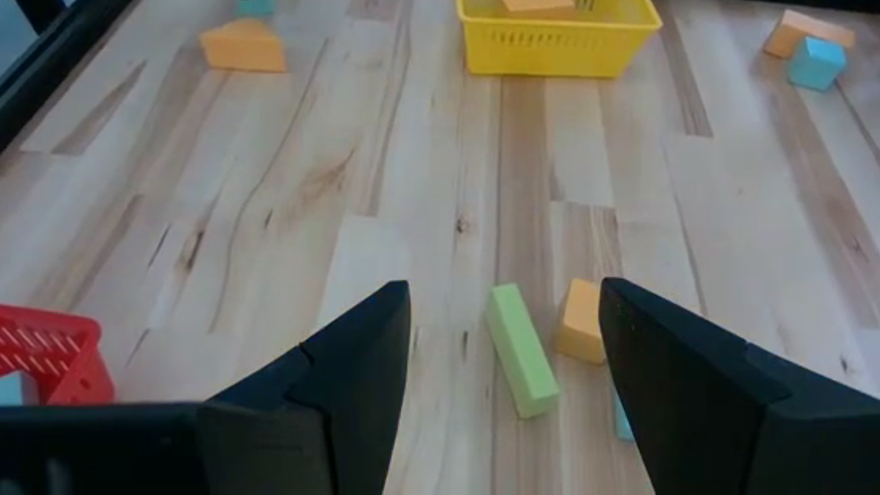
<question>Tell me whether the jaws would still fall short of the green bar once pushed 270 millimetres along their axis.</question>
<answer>No</answer>
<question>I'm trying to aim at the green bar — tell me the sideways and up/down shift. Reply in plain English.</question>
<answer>I'd say 22 millimetres to the right and 90 millimetres down.</answer>
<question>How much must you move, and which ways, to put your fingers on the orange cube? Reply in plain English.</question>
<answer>Go 51 millimetres to the right, 82 millimetres down and 129 millimetres forward.</answer>
